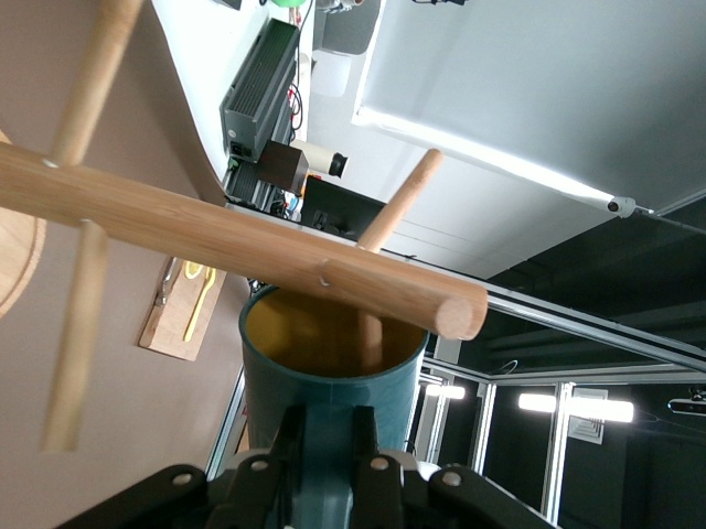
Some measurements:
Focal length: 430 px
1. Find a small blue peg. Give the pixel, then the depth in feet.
not found
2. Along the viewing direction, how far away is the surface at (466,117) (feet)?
9.9 feet
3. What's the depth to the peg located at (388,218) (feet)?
0.6 feet
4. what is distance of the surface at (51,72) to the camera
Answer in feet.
1.0 feet
